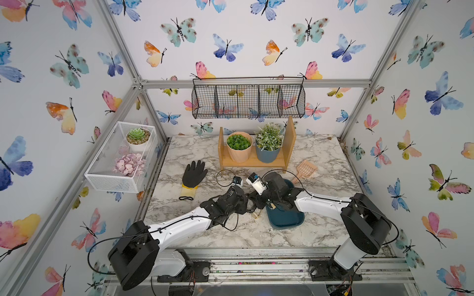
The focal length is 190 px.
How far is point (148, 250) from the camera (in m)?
0.410
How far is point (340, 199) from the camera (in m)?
0.526
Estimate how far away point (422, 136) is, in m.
0.749
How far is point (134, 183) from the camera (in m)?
0.637
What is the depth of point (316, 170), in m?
1.055
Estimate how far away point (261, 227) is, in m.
0.873
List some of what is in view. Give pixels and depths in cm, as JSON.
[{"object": "pink artificial flowers", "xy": [131, 164], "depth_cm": 63.9}, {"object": "wooden shelf", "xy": [291, 130], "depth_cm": 85.6}, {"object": "pink pot green plant", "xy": [239, 144], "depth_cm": 93.0}, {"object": "black wire basket", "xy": [286, 98], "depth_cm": 99.6}, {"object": "blue pot flowering plant", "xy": [268, 138], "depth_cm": 90.2}, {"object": "white pot succulent", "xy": [137, 139], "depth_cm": 72.7}]
